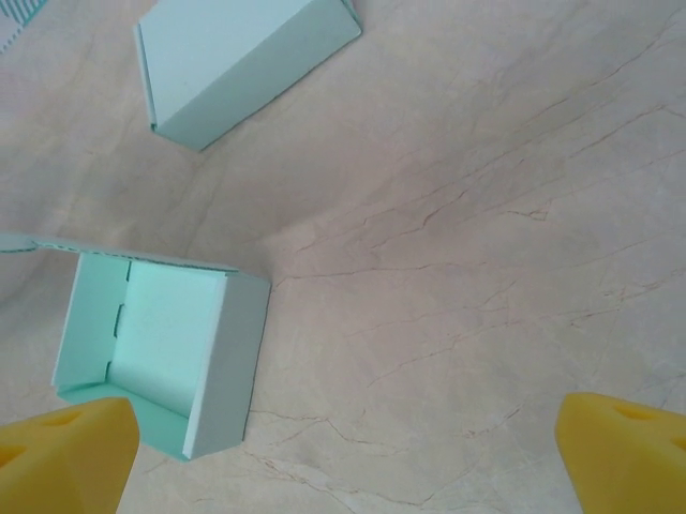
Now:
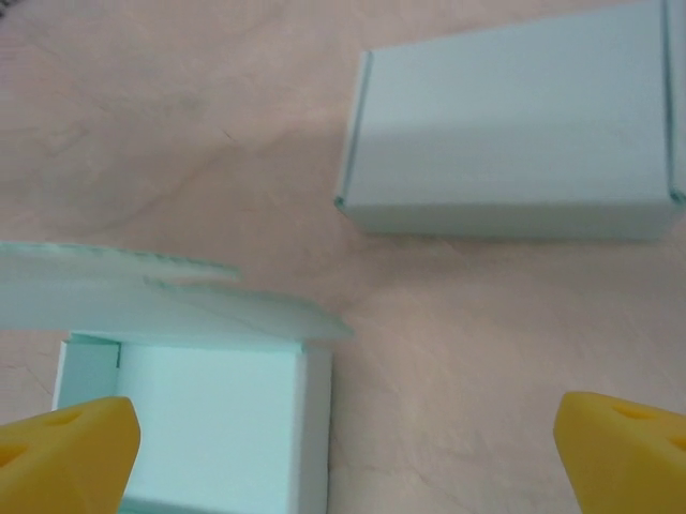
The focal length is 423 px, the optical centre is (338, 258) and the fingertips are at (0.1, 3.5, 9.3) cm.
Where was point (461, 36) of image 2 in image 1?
out of view
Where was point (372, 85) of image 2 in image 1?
[146, 42]
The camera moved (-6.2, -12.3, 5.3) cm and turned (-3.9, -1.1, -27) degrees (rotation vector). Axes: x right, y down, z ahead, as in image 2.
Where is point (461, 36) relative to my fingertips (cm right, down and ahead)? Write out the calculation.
In image 1: out of view, so can't triangulate
Depth by eye ≈ 22.5 cm
Right of the camera = (x - centre x) · depth / focal length = (461 - 338) · 22.5 / 423 = 6.5 cm
Down from the camera = (y - centre y) · depth / focal length = (36 - 258) · 22.5 / 423 = -11.8 cm
From the fingertips = (right, down, depth) - fingertips = (6.5, -11.8, 22.5) - (0.1, 3.5, 9.3) = (6.4, -15.3, 13.2) cm
Between the fingers? no
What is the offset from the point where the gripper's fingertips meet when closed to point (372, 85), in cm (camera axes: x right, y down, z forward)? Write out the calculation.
In image 1: (146, 42)
Lens distortion: small
Corrected for the turn = (146, 42) rotated by (3.9, 1.1, 27) degrees = (277, -59)
Shift in y = -59 - 85 = -144 px
Pixels from centre = -59 - 258 = -317 px
Depth = (focal length · move down - pixels from centre · move ahead) / shift = (423 · (-12.3) - (-317) · 5.3) / (-144) = (-5202.9 - (-1680.1)) / (-144) = -3522.8 / (-144) = 24.5 cm
Right of the camera = (x - centre x) · depth / focal length = (372 - 338) · 24.5 / 423 = 2.0 cm
Down from the camera = (y - centre y) · depth / focal length = (85 - 258) · 24.5 / 423 = -10.0 cm
From the fingertips = (right, down, depth) - fingertips = (2.0, -10.0, 24.5) - (0.1, 3.5, 9.3) = (1.9, -13.5, 15.2) cm
Between the fingers? no
